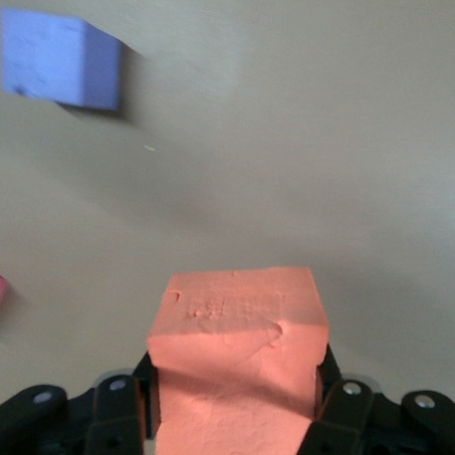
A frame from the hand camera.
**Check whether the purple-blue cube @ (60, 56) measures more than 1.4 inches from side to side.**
Yes.

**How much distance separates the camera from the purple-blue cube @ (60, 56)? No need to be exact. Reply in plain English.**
Maybe 11 inches.

